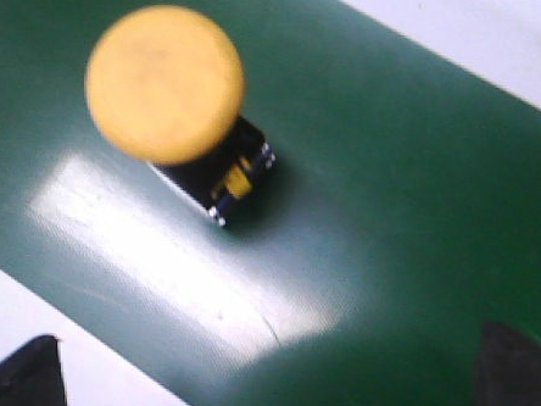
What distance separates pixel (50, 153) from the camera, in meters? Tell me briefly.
Pixel (50, 153) is at a depth of 0.220 m.

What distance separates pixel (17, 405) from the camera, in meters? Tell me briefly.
Pixel (17, 405) is at a depth of 0.093 m.

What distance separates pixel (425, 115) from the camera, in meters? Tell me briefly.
Pixel (425, 115) is at a depth of 0.214 m.

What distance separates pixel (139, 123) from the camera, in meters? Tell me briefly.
Pixel (139, 123) is at a depth of 0.123 m.

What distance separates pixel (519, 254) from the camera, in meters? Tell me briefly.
Pixel (519, 254) is at a depth of 0.202 m.

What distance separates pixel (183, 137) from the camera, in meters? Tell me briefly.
Pixel (183, 137) is at a depth of 0.122 m.

